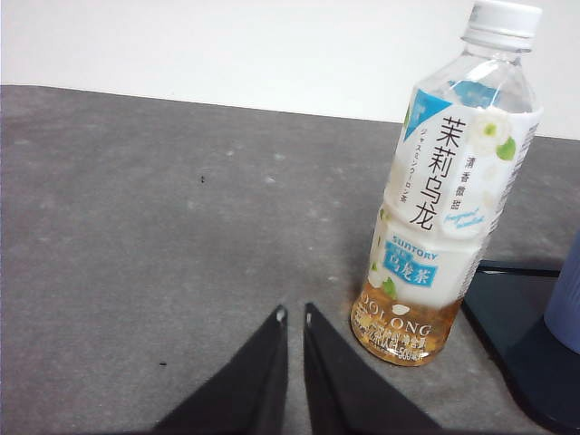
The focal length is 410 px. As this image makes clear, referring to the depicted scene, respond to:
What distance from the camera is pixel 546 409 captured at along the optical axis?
251 millimetres

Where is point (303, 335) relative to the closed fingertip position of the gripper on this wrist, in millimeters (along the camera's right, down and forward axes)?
(3, 51, 159)

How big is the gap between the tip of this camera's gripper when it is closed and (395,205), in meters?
0.12

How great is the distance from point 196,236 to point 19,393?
0.17 meters

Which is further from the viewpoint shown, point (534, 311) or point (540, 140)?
point (540, 140)

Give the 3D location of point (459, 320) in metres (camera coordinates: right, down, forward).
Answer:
(0.126, 0.079, 0.321)

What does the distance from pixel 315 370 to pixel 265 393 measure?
0.02 m

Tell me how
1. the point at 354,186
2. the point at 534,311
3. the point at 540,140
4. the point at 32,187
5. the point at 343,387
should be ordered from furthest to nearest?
the point at 540,140
the point at 354,186
the point at 32,187
the point at 534,311
the point at 343,387

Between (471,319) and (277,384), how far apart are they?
0.27 m

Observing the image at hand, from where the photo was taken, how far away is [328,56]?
26.81 inches

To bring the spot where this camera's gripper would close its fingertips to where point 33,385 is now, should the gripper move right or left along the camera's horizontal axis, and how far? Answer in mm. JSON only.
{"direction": "left", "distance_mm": 146}

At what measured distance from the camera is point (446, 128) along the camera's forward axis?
0.618 feet

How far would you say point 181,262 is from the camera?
33.3 centimetres

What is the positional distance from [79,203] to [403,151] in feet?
1.02

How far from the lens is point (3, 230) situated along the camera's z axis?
0.34 metres

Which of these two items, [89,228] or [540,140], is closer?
[89,228]

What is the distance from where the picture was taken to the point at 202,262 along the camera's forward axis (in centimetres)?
33.6

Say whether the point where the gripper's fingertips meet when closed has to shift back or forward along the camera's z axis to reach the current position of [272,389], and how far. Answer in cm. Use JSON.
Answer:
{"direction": "back", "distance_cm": 3.3}

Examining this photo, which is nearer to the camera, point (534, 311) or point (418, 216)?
point (418, 216)

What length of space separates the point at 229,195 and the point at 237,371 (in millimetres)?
363

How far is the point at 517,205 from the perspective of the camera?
52.0cm

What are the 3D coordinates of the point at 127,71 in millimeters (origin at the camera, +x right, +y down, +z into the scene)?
(-271, -236, 662)

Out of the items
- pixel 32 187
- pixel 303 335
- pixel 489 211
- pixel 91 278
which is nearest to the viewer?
pixel 489 211

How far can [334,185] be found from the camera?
49.6 centimetres

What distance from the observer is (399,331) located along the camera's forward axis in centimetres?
25.3

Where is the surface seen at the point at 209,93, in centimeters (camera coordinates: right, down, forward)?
(-14.7, -20.9, 69.3)

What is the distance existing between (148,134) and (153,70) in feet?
0.57
